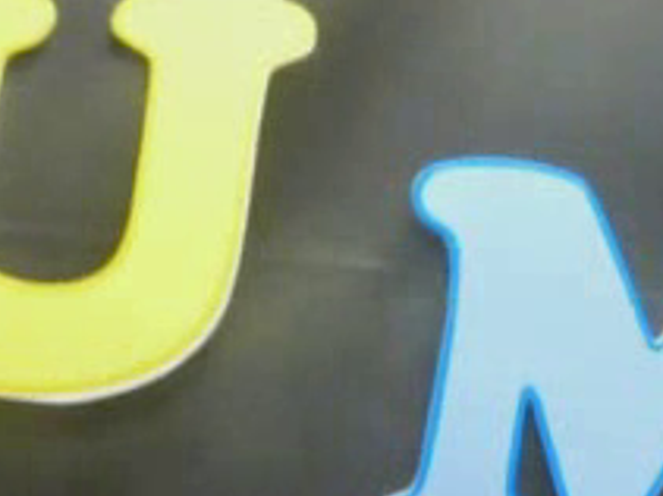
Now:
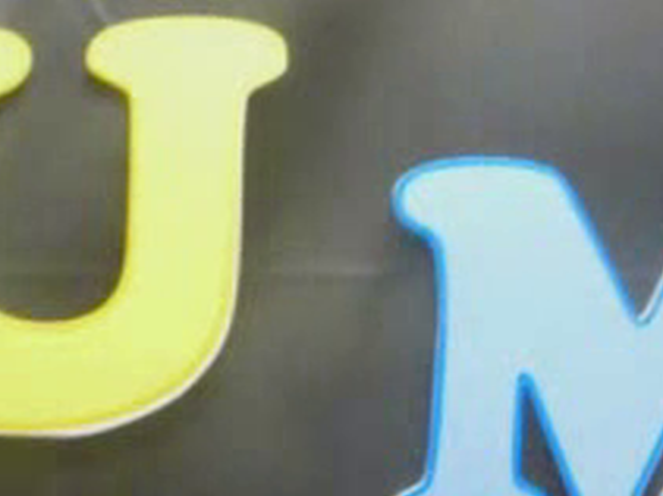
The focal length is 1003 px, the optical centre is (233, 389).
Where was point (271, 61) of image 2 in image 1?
[300, 40]
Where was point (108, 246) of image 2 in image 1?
[112, 213]
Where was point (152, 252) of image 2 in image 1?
[156, 223]
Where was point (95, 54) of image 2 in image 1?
[121, 18]
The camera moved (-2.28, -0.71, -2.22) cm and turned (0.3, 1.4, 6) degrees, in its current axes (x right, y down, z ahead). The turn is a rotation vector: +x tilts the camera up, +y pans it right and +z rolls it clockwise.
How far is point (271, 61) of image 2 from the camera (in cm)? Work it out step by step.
Match in image 1: (300, 40)
Lens distortion: too large to triangulate
Depth by eye ~ 68.7 cm
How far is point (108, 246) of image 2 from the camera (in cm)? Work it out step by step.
Match in image 1: (112, 213)
Lens distortion: too large to triangulate
Depth by eye ~ 69.6 cm
